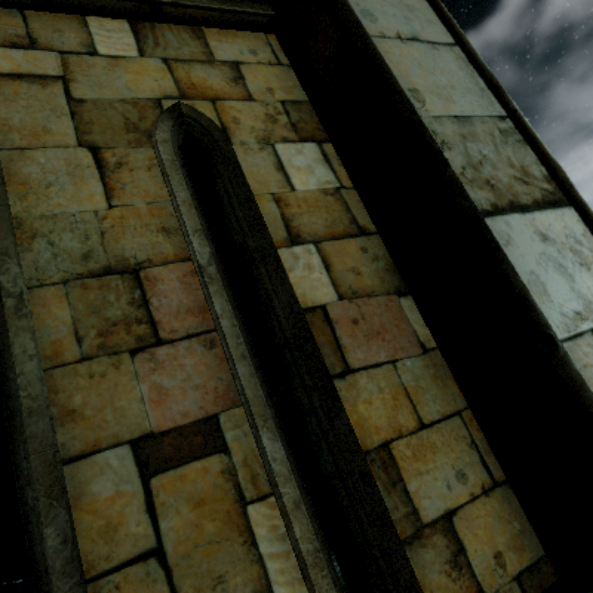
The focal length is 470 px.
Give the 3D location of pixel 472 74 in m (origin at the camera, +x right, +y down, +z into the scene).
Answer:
(0.92, -1.16, 2.48)

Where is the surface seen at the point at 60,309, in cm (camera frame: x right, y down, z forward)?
(-84, 4, 168)

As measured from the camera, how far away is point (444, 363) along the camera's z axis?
2182 millimetres

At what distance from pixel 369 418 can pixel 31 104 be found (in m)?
1.96

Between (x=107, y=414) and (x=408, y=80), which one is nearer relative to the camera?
(x=107, y=414)

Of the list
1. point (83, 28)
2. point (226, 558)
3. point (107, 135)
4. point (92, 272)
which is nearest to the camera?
point (226, 558)

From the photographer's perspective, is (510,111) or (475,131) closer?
(475,131)

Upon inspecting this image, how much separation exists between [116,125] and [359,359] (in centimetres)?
152

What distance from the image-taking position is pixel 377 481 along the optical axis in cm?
180

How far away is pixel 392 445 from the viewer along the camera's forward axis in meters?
1.89

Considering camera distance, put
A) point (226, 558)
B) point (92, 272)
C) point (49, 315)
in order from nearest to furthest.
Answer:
1. point (226, 558)
2. point (49, 315)
3. point (92, 272)

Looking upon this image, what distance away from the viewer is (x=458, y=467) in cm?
195

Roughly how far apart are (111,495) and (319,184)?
169cm

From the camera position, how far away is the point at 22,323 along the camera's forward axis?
1578mm

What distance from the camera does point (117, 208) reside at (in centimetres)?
196

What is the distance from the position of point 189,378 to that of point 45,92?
1.46 m

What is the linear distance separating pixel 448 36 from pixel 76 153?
6.67ft

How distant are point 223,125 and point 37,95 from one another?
0.83 meters

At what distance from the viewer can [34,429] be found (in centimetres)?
145

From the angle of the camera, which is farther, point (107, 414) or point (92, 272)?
point (92, 272)

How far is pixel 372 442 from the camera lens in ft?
6.12

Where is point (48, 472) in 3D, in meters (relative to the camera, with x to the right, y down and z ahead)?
(-0.73, 0.52, 1.41)

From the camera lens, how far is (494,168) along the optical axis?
6.97 ft
